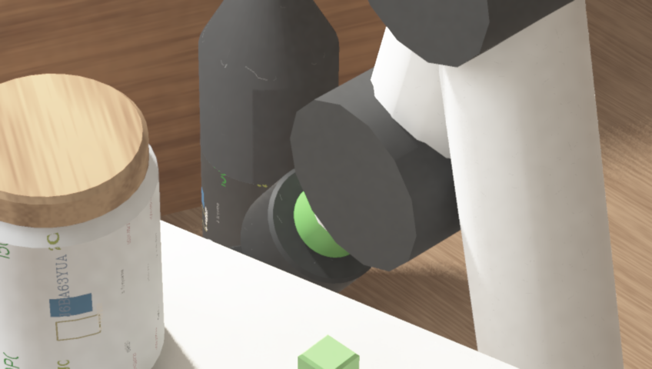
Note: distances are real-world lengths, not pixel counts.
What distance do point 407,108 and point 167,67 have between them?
598 mm

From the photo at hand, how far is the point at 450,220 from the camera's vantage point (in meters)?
1.267

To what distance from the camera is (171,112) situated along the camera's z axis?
1843 millimetres

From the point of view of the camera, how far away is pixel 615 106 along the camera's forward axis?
1999mm

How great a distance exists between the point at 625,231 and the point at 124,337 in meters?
0.936

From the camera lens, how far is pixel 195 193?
190.0cm

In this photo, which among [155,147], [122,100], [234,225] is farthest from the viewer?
[155,147]

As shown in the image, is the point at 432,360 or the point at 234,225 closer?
the point at 432,360

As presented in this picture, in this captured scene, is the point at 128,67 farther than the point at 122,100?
Yes

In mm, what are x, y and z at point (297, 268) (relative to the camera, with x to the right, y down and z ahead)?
(-14, 43, 1390)

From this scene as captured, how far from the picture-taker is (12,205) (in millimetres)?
953

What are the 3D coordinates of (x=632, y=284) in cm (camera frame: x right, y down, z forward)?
(21.1, 6.9, 185.5)

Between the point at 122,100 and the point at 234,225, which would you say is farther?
the point at 234,225

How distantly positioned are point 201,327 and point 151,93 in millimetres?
781

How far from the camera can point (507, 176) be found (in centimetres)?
120.4

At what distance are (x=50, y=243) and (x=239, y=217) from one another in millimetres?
758

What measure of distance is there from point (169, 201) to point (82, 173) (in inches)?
36.84

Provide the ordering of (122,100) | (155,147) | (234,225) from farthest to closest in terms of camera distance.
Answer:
1. (155,147)
2. (234,225)
3. (122,100)

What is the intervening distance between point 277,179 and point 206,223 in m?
0.082

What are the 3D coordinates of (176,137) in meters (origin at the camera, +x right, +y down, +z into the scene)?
(-0.103, -0.032, 1.860)

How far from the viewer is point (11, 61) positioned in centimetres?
176.5

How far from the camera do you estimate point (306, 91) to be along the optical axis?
165.3cm

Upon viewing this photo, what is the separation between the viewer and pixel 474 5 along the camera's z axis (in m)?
1.131
